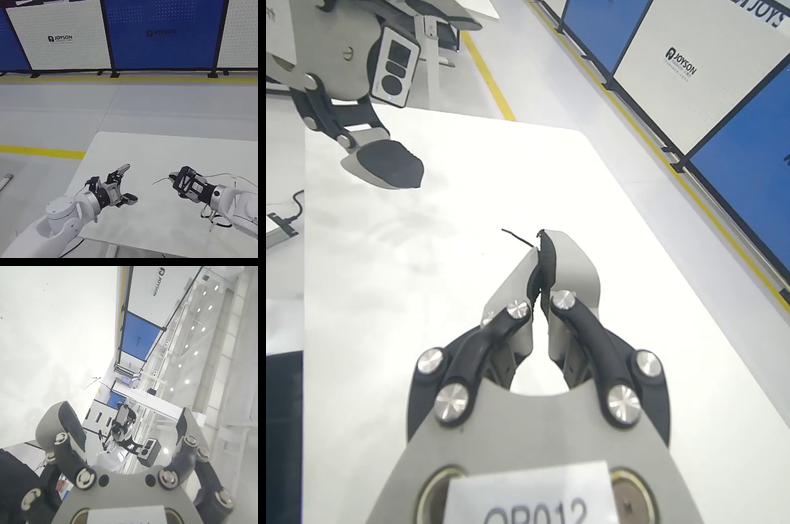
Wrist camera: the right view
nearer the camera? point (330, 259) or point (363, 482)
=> point (363, 482)
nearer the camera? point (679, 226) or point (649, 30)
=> point (679, 226)
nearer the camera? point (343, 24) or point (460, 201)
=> point (343, 24)
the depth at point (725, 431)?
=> 31.6 cm
